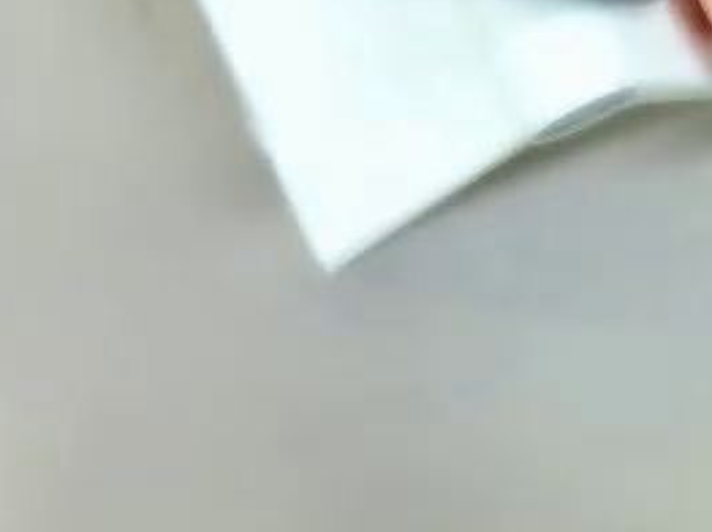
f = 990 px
Of the two, the spot at (637, 394) and the spot at (509, 47), the farther is the spot at (637, 394).
The spot at (74, 44) sits 28 centimetres from the camera.
The distance from the camera to the spot at (381, 394) is 26 centimetres.
